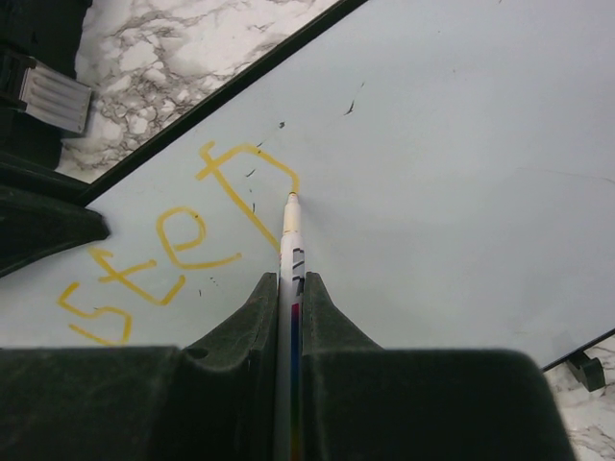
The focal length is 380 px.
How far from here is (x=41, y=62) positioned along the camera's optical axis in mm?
443

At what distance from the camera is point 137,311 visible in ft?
0.654

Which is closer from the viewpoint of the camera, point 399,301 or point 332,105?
point 332,105

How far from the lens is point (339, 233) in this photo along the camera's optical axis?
0.200m

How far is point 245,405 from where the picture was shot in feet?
0.225

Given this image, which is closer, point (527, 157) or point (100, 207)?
point (100, 207)

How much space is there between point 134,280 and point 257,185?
80 mm

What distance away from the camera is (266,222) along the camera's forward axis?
184 mm

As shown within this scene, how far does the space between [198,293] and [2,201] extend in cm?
9.4

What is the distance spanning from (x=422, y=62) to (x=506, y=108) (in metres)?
0.050

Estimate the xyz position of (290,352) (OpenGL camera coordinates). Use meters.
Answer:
(-0.006, -0.036, -0.112)

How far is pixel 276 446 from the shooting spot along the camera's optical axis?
0.093m

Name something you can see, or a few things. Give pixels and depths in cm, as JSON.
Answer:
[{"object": "yellow writing", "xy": [176, 261], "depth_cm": 18.8}, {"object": "white marker", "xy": [291, 240], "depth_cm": 15.8}]

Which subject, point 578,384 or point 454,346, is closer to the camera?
point 454,346

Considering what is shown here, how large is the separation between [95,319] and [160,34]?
42.3cm

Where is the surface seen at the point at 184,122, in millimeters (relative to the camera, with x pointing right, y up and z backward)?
(-52, 46, -156)

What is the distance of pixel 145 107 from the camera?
47.2cm

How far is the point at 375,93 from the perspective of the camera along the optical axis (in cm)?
15.8
